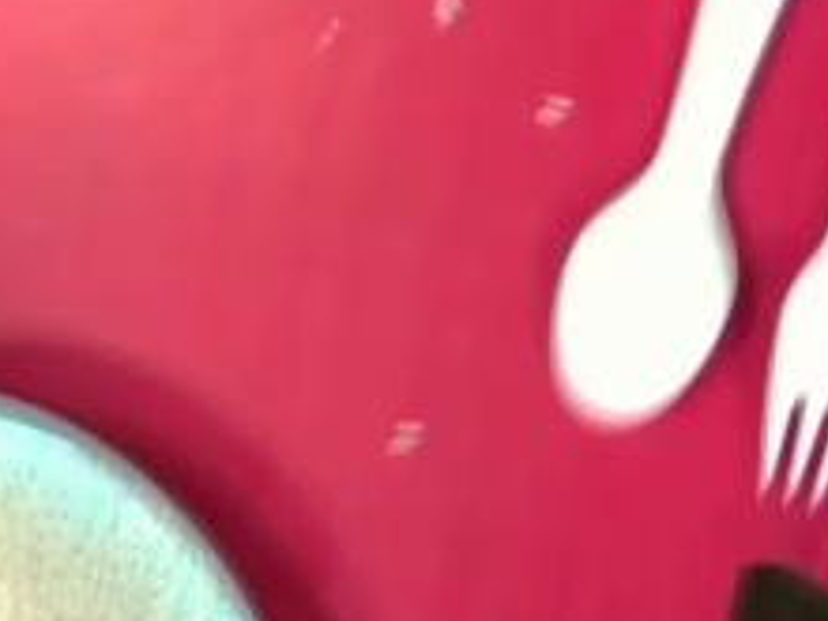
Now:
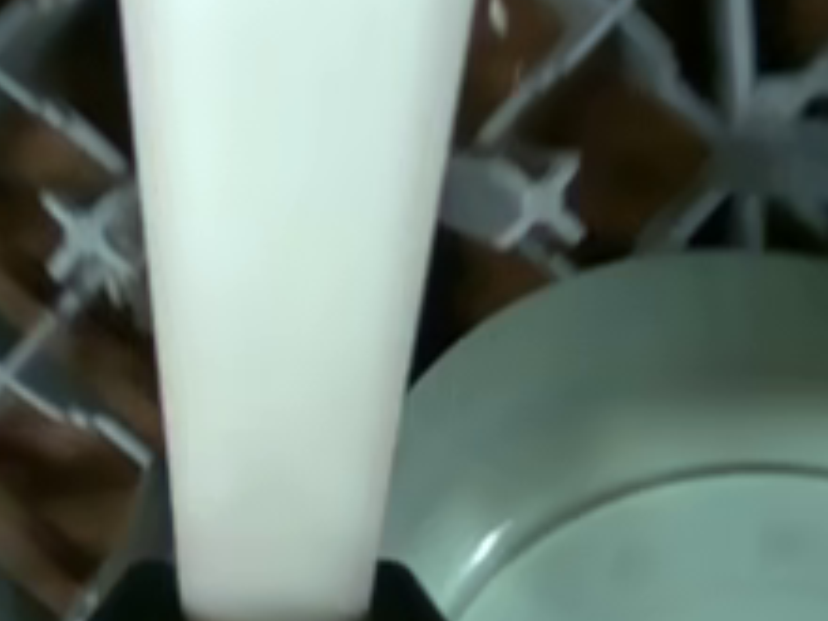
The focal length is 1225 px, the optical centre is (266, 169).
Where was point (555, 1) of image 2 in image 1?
out of view
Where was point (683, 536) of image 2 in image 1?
out of view
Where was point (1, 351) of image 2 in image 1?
out of view
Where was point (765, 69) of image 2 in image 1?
out of view
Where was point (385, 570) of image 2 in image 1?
on the gripper
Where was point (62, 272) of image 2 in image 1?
out of view
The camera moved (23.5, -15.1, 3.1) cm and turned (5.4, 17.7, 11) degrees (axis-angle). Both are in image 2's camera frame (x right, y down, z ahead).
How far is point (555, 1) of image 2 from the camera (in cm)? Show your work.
Same point in image 1: out of view, so can't triangulate
Estimated depth: about 21.3 cm
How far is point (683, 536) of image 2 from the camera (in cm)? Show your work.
Same point in image 1: out of view, so can't triangulate
Estimated depth: about 13.2 cm
